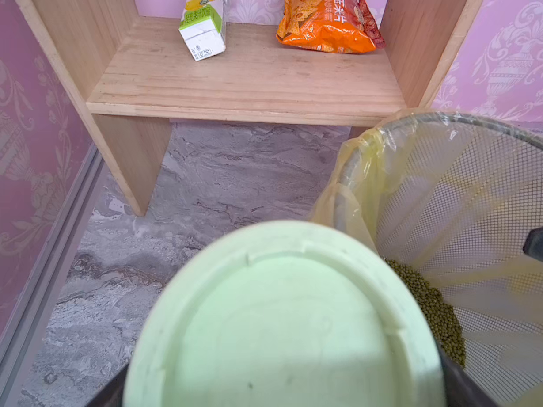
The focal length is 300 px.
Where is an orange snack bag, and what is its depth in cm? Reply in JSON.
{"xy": [326, 22], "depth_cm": 38.8}
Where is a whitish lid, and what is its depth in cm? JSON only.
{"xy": [285, 359], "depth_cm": 7.9}
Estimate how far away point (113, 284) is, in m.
0.427
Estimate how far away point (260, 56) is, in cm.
40.8
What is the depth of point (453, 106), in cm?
69.8
